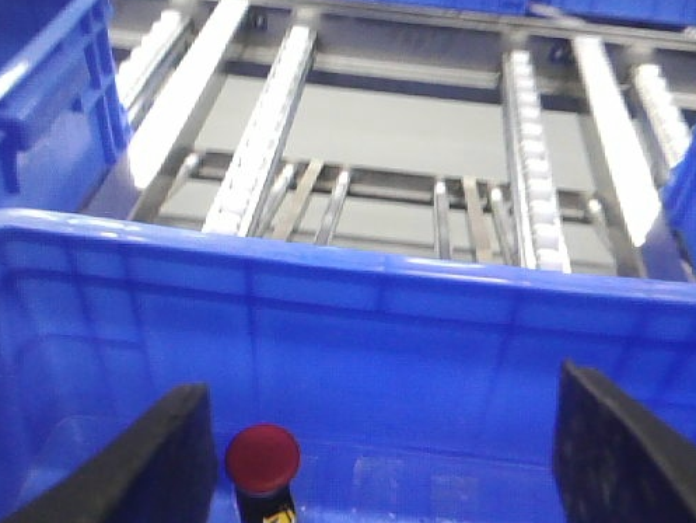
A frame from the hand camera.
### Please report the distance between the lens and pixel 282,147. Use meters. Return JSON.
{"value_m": 0.765}

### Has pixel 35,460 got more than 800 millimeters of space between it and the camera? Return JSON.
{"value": false}

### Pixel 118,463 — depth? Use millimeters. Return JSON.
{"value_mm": 88}

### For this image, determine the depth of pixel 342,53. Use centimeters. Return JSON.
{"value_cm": 97.3}

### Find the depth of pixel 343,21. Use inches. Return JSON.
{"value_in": 37.3}

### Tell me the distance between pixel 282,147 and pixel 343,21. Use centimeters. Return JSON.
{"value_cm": 28.3}

